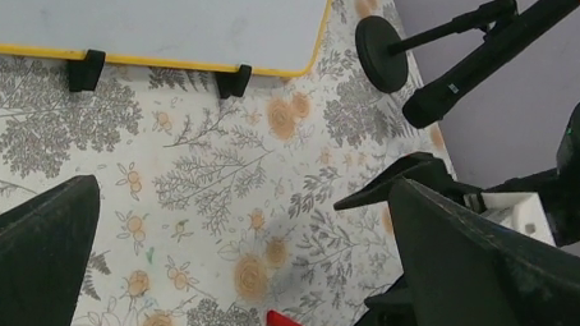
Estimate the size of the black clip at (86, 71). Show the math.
Physical span ≈ 2.6 cm
Edge pixels: (86, 54), (86, 90)
Span in the image = 90 - 54 = 36 px
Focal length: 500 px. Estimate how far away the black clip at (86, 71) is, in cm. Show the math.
Distance from the camera = focal length * physical span / span in the image = 500 * 2.6 / 36 = 36.1 cm
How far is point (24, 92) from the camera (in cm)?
35.2
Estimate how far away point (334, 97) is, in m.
0.619
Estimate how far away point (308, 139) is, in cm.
56.4
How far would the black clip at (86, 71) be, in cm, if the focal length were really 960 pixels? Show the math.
Distance from the camera = focal length * physical span / span in the image = 960 * 2.6 / 36 = 69.3 cm
